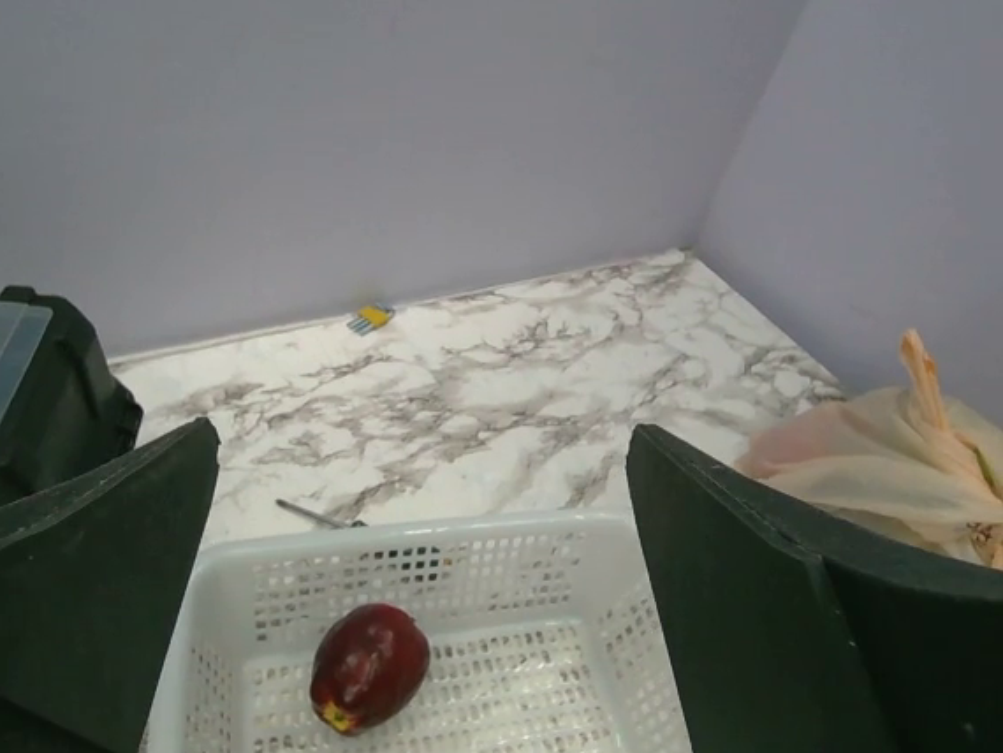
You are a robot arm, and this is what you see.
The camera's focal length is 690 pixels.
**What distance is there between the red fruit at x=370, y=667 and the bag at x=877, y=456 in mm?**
463mm

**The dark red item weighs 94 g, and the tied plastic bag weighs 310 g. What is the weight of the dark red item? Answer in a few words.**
94 g

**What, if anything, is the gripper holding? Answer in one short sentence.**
The gripper is not holding anything between its jaws.

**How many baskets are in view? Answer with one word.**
One

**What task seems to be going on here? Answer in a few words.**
Picking or placing fruit in a basket

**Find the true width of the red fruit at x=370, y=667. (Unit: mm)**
86mm

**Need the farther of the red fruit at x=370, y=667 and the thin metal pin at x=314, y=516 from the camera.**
the thin metal pin

